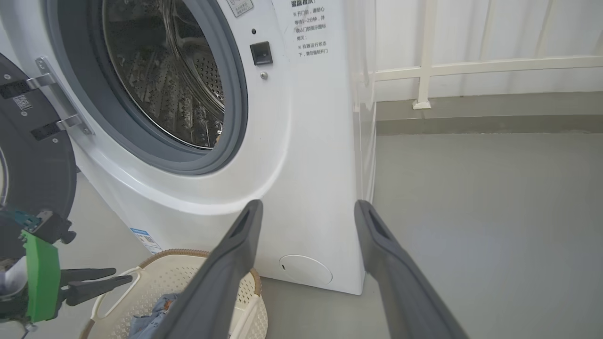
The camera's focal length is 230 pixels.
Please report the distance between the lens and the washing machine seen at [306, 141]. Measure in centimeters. The camera is 27.0 centimeters from the washing machine seen at [306, 141].
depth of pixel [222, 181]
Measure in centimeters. About 38.8 centimeters.
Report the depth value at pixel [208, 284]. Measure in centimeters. Pixel [208, 284] sits about 6.2 centimeters away.
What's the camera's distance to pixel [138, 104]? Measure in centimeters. Pixel [138, 104] sits about 44.7 centimeters away.
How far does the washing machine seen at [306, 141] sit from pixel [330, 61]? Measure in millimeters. Around 90 millimeters, point to point.
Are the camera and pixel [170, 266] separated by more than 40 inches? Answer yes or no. No
